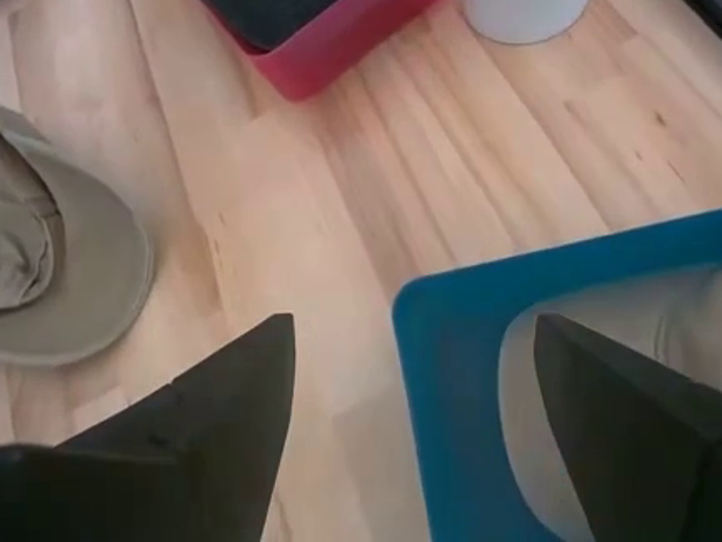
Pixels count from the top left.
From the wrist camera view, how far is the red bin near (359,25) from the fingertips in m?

Approx. 0.348 metres

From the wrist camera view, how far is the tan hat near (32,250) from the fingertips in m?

Approx. 0.428 metres

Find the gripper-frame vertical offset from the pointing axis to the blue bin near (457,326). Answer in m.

Down 0.108 metres

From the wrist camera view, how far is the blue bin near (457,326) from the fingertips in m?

Approx. 0.231 metres

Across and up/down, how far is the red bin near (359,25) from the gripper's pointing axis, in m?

Left 0.019 metres / up 0.068 metres

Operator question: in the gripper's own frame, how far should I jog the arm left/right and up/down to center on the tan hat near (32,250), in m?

Left 0.282 metres / down 0.100 metres

